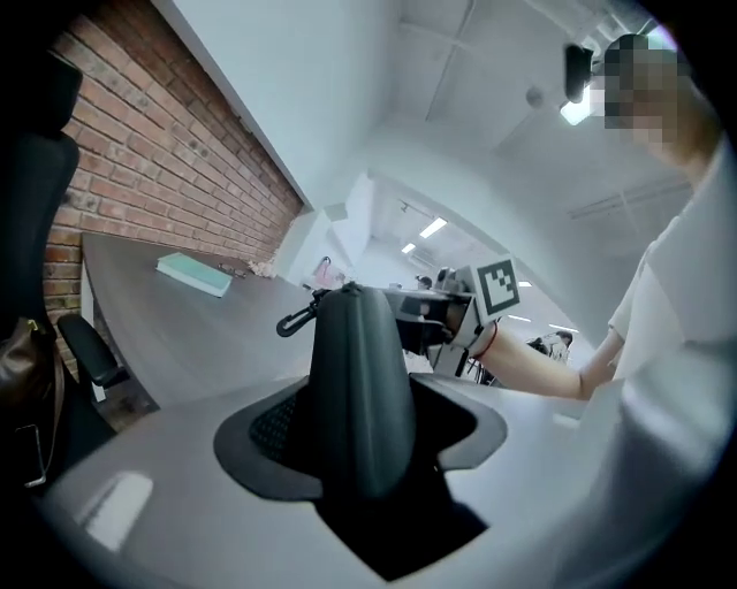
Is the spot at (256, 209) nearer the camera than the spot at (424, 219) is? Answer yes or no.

Yes.

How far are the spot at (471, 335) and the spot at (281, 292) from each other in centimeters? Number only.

96.9

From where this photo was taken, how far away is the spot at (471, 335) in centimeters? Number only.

17.5

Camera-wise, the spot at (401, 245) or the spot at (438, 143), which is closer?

spot at (438, 143)

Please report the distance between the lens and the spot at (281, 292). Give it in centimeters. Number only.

93.8

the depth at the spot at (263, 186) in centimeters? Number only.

93.7

